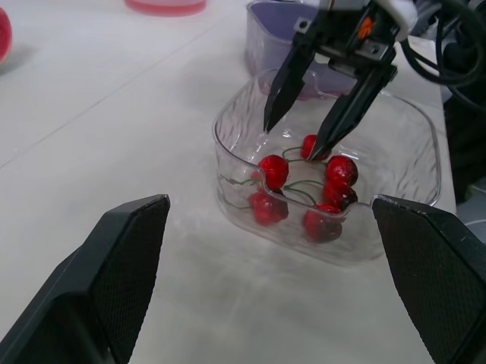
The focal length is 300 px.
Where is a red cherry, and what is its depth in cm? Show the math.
Location: (342, 168)
Edge pixels: (327, 166), (358, 172)
Size in the image = √((358 - 327)² + (172 - 166)²) = 32 px
Real size ≈ 2.9 cm
Distance = focal length · real size / size in the image = 300 · 2.9 / 32 = 27.2 cm
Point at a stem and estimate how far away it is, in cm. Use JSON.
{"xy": [285, 187], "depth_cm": 27.9}
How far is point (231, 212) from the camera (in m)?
0.25
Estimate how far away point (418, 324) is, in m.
0.07
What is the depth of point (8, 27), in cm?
37.1
